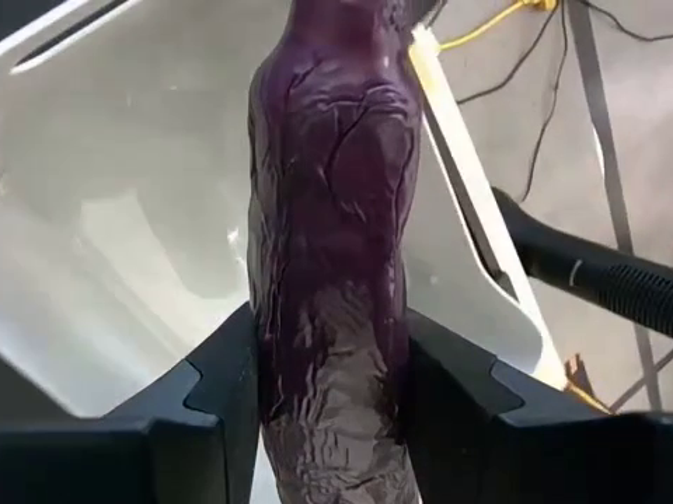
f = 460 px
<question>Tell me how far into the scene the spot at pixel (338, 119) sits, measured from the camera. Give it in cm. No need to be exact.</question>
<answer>7 cm</answer>
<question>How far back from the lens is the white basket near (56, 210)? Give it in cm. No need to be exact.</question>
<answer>16 cm</answer>
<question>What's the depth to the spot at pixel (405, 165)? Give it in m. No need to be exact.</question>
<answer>0.07 m</answer>
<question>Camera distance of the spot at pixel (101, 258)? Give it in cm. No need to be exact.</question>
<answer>17 cm</answer>
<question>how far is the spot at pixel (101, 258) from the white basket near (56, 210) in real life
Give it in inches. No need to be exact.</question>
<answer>1 in</answer>
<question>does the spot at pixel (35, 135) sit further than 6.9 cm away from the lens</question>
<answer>Yes</answer>
